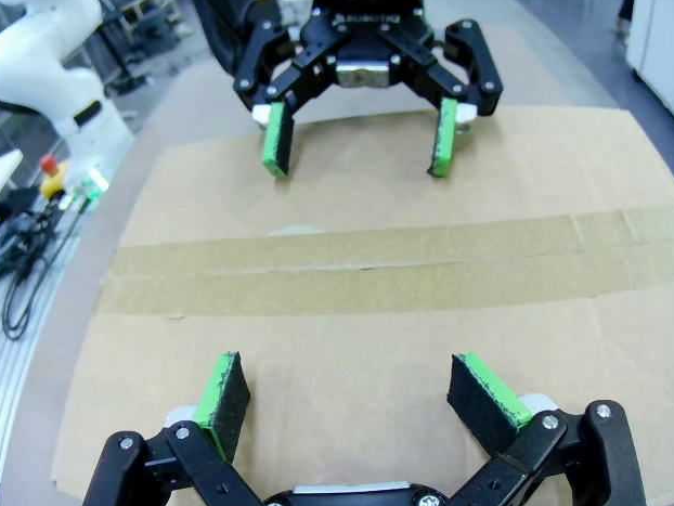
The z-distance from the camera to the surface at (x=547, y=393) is 0.125 m.
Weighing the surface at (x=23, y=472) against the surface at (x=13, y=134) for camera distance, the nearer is the surface at (x=23, y=472).
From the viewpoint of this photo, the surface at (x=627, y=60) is 1.915 m away.
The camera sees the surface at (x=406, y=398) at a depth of 0.136 m.
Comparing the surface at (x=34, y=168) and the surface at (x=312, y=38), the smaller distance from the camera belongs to the surface at (x=312, y=38).
